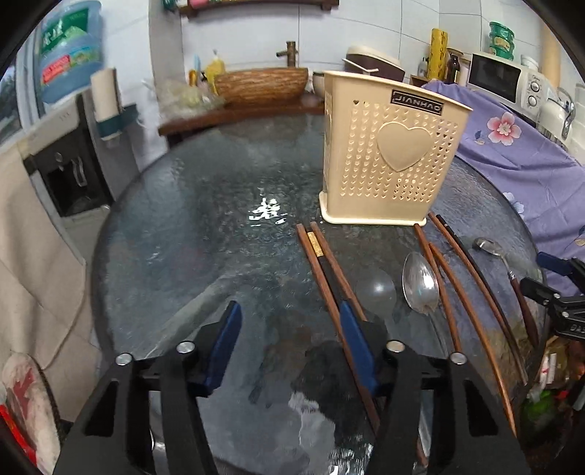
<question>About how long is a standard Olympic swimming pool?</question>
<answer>An Olympic swimming pool is 50 metres long.</answer>
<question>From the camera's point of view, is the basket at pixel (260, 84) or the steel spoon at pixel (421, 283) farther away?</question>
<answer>the basket</answer>
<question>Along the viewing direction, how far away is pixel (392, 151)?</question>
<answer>17.6 cm</answer>
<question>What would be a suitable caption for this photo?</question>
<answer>Chopsticks and spoons lie on a dark, shiny table beside a cream holder with a heart on it.</answer>
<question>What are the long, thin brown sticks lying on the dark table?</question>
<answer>Chopsticks</answer>
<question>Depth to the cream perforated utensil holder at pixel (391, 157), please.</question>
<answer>18.1 cm</answer>
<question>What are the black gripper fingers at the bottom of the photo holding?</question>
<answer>They don't appear to be holding anything.</answer>
